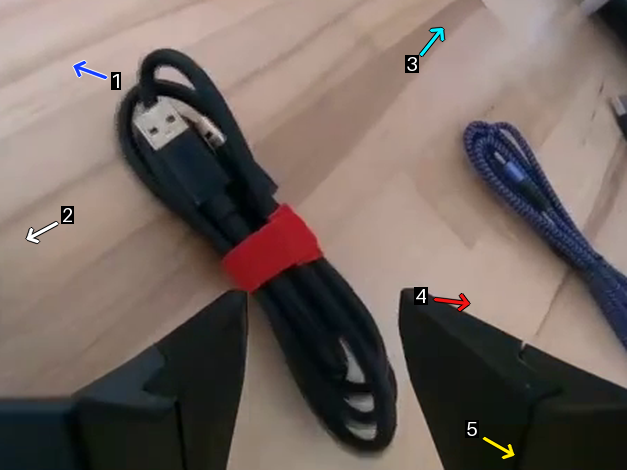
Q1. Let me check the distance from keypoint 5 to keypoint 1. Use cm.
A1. 16.2

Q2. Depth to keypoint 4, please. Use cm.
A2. 19.3

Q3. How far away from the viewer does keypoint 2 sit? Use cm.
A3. 12.3

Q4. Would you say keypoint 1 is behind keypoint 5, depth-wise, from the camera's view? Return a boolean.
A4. true

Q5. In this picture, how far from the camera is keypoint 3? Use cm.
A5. 25.1

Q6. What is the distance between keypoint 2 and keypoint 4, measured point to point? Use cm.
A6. 16.4

